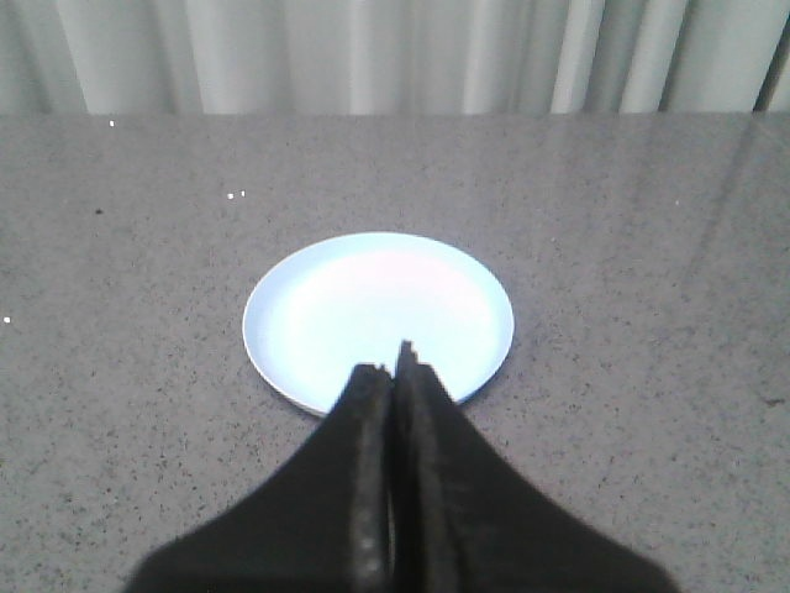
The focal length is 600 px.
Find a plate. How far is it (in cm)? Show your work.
Pixel: (336, 308)
Edges: (243, 333), (509, 307)
Apparent size = sqrt((509 - 243)^2 + (333 - 307)^2) = 267 px
Actual size: about 18.3 cm
Depth = focal length * actual size / apparent size = 600 * 18.3 / 267 = 41.1 cm
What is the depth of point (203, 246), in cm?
50.9
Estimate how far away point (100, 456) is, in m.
0.35
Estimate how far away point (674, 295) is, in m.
0.46
